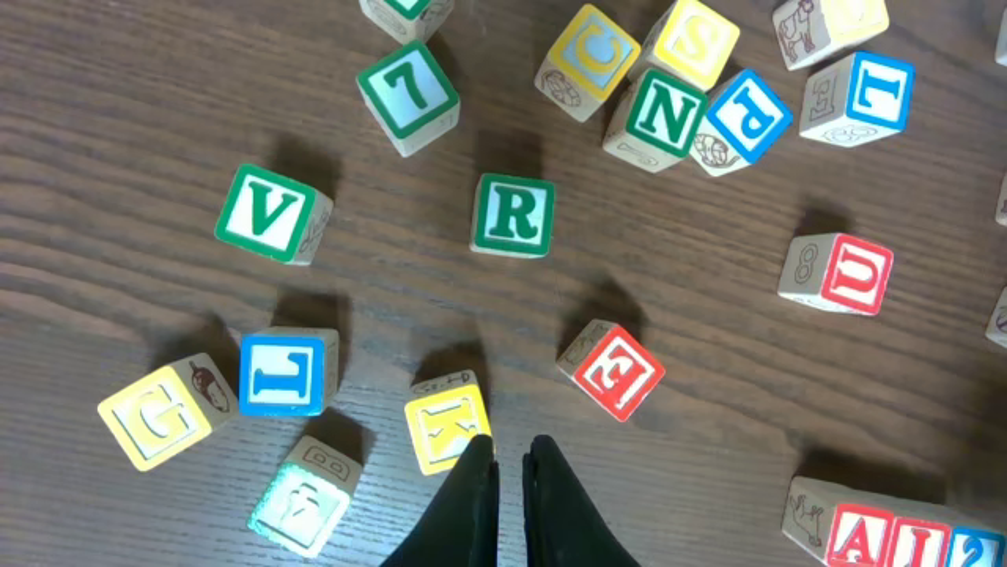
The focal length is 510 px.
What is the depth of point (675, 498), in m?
0.24
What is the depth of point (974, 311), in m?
0.26
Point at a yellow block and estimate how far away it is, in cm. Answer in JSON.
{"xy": [446, 416], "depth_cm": 20.0}
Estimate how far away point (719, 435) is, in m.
0.25
